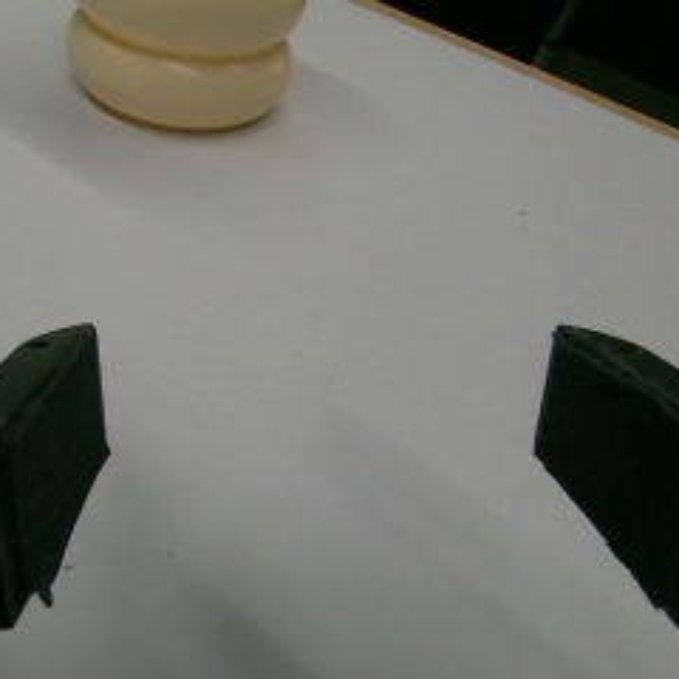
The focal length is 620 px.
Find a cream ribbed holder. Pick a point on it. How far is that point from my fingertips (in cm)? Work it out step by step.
Where the fingertips would meet: at (316, 375), depth ≈ 11.2 cm
Cream ribbed holder: at (179, 63), depth ≈ 24.7 cm
Forward = object depth − fingertip depth = 24.7 − 11.2 = 13.5 cm
Right of the fingertips ≈ -4.4 cm
Down from the fingertips ≈ -11.7 cm
Distance = √(forward² + right² + down²) = √(13.5² + (-4.4)² + (-11.7)²) = 18.4 cm
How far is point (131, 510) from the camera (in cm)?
14.8
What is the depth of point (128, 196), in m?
0.233
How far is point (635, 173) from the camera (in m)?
0.328
